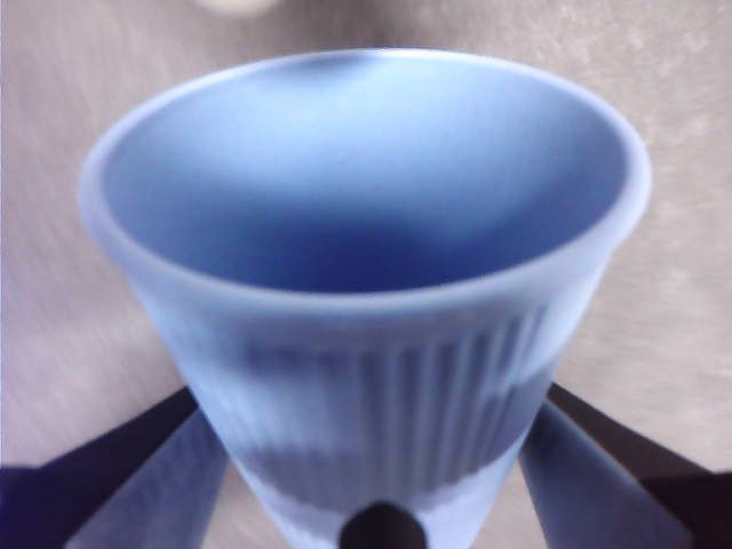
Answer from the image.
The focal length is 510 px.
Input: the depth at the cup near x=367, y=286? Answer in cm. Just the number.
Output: 13.7
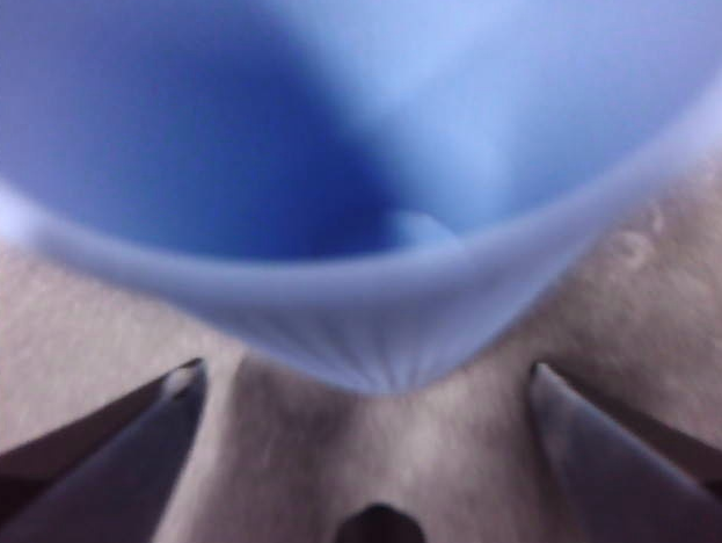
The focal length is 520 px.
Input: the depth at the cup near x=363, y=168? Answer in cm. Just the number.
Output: 13.2
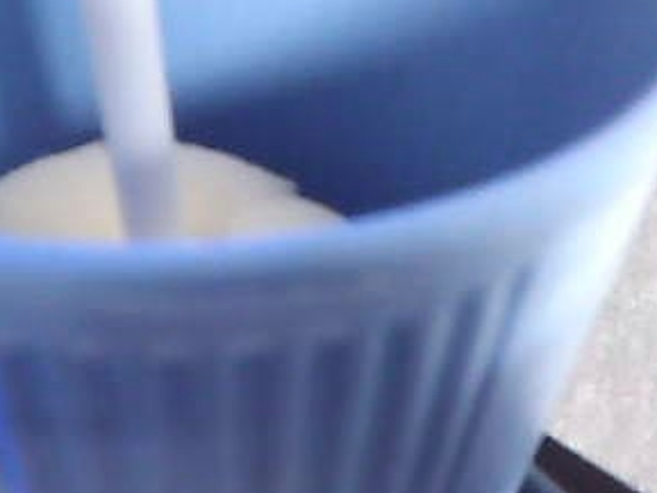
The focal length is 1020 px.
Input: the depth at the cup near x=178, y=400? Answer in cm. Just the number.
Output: 5.6
